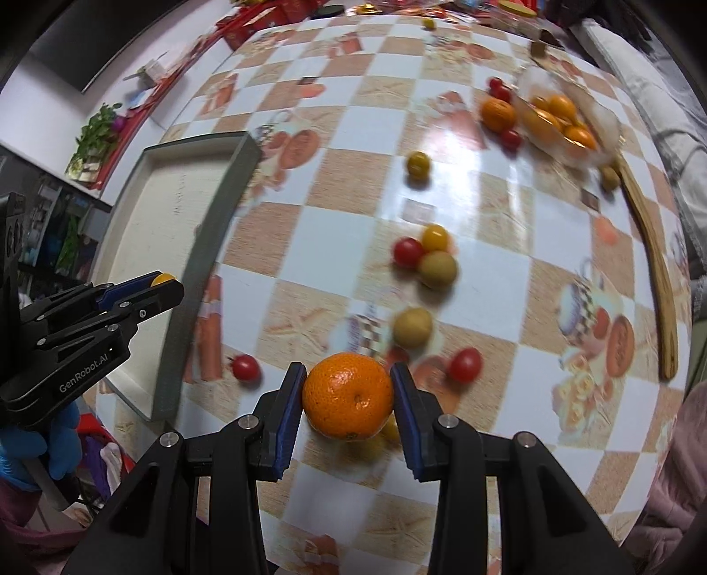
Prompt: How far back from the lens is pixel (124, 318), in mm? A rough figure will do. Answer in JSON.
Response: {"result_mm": 112}

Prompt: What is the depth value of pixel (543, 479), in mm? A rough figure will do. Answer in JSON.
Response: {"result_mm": 46}

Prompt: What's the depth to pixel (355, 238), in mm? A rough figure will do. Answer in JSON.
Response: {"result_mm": 205}

